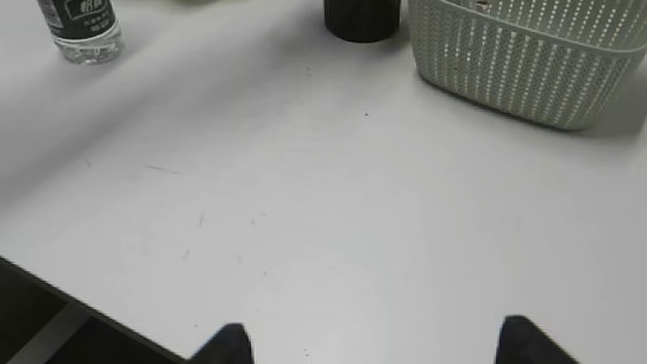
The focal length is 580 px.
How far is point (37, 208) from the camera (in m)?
0.44
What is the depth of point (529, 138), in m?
0.50
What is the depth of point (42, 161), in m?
0.47
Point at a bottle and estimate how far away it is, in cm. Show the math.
Pixel: (74, 18)
Edges: (48, 29), (112, 5)
Apparent size = √((112 − 48)² + (29 − 5)²) = 68 px
Physical size ≈ 5.8 cm
Depth = focal length × physical size / apparent size = 580 × 5.8 / 68 = 49.5 cm
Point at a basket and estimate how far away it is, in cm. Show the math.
Pixel: (535, 42)
Edges: (413, 55), (645, 55)
Apparent size = 645 − 413 = 232 px
Physical size ≈ 19.2 cm
Depth = focal length × physical size / apparent size = 580 × 19.2 / 232 = 48.0 cm
